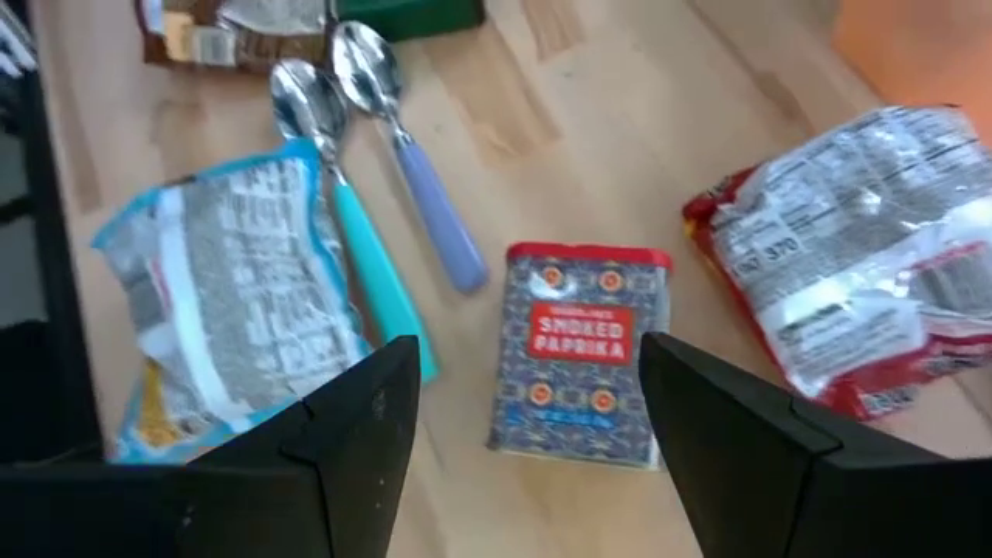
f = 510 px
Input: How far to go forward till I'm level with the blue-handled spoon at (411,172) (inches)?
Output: 6.6 in
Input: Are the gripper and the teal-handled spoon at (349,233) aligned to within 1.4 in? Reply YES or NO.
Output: NO
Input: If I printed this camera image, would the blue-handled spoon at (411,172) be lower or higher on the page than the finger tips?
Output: Higher
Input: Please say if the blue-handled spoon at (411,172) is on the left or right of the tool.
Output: Left
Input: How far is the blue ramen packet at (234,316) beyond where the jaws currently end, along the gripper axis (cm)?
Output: 8.4 cm
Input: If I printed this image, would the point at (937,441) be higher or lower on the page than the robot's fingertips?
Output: Lower
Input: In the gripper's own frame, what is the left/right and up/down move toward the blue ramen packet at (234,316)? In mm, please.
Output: Left: 112 mm, then down: 29 mm
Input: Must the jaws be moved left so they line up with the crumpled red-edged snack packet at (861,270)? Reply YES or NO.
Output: NO
